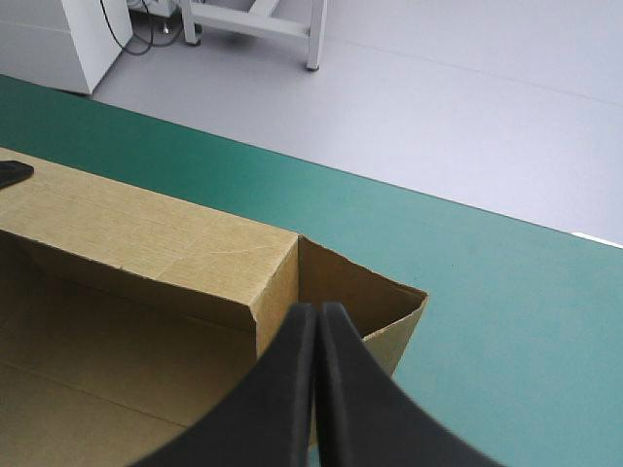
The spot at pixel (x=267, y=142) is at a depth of 6.1 feet.
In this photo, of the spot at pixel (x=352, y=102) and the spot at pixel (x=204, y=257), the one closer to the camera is the spot at pixel (x=204, y=257).
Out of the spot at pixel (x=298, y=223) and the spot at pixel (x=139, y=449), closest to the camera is the spot at pixel (x=139, y=449).
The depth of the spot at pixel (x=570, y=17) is 9.0 feet.
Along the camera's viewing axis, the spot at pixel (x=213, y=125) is 6.2 feet out.
